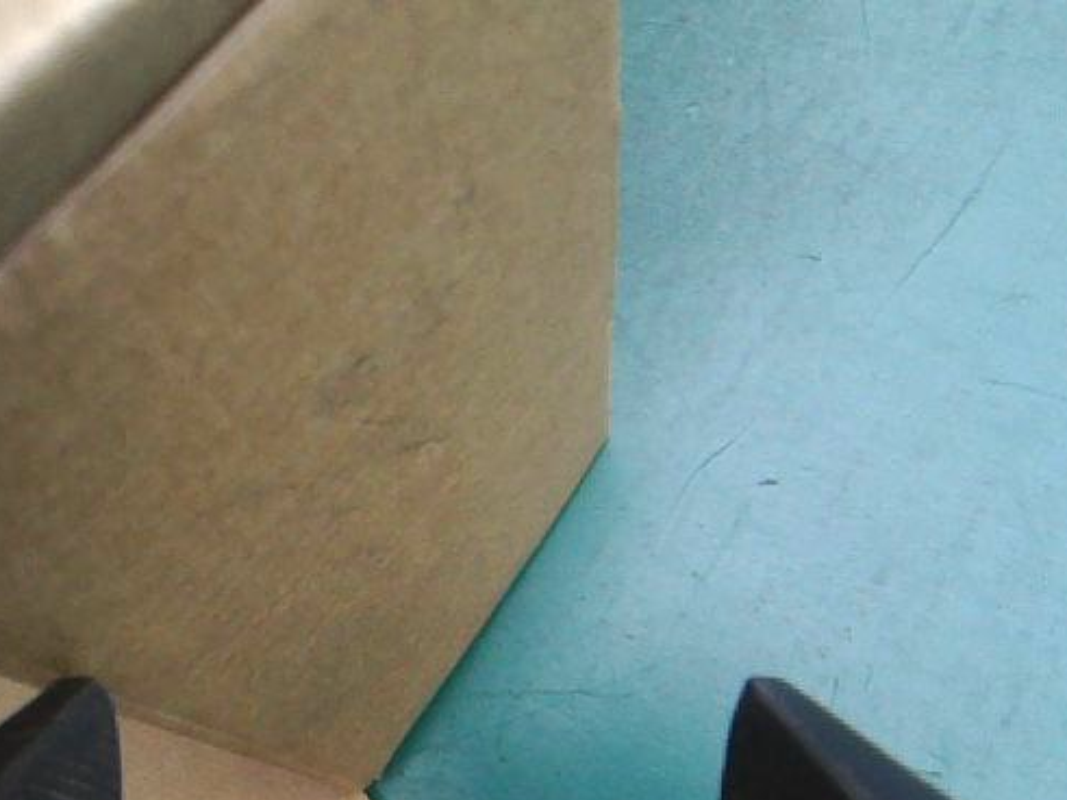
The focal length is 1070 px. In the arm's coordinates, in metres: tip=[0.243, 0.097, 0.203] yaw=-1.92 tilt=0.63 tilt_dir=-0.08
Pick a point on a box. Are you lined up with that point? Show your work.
Box: at (218, 429)
Where the gripper would land if it went straight down: (510, 745)
Error right in the image: about -0.017 m
Error up in the image: about 0.033 m
Image right, in the arm's axes = (cos(yaw), sin(yaw)) = (cos(-1.92), sin(-1.92)) = (-0.342, -0.940)
Image up, in the arm's axes = (-sin(yaw), cos(yaw)) = (0.940, -0.342)
Move = error right * image right + error up * image up = -0.017 * (-0.342, -0.940) + 0.033 * (0.940, -0.342) = (0.037, 0.005) m
Target = tip + move = (0.243, 0.097) + (0.037, 0.005) = (0.280, 0.102) m
Distance to move = sqrt(0.037^2 + 0.005^2) = 0.037 m
Lined up (within 0.02 m)? 0.037 >= 0.02, so no
